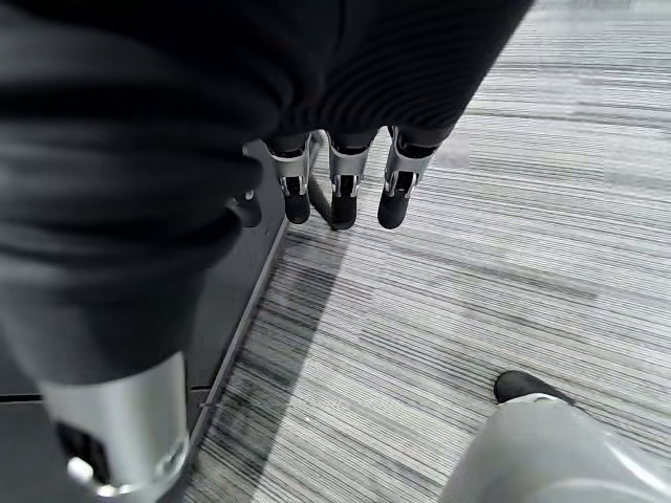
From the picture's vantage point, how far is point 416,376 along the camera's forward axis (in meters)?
0.571

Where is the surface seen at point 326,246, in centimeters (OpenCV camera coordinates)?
(1.6, -4.3, 70.3)

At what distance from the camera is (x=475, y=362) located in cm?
54.3

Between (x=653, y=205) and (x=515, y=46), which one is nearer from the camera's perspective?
(x=653, y=205)

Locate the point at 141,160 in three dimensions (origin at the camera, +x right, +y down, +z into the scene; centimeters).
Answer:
(-2.7, -1.6, 5.1)

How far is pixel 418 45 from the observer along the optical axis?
6.6cm

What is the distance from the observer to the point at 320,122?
0.087 m

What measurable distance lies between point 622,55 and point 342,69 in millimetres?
804

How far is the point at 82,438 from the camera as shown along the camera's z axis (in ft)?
0.203

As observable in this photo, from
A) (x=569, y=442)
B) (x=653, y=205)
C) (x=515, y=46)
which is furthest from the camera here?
(x=515, y=46)

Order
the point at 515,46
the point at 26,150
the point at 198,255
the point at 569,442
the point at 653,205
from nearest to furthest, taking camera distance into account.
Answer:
the point at 26,150 → the point at 198,255 → the point at 569,442 → the point at 653,205 → the point at 515,46

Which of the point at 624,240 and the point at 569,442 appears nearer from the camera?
the point at 569,442

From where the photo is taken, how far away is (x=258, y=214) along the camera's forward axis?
16.3 cm

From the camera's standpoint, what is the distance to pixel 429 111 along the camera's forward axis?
0.086 m

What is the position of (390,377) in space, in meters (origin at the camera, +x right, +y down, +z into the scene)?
(0.127, 0.197, 0.587)

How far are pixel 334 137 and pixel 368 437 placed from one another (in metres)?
0.572

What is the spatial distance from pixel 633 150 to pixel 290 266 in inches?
25.00

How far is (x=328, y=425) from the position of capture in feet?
1.993

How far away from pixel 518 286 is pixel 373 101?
56.8cm

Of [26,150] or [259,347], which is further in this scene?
[259,347]

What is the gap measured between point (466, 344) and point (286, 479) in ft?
1.340

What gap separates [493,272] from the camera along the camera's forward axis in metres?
0.566

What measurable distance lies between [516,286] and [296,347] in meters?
0.415
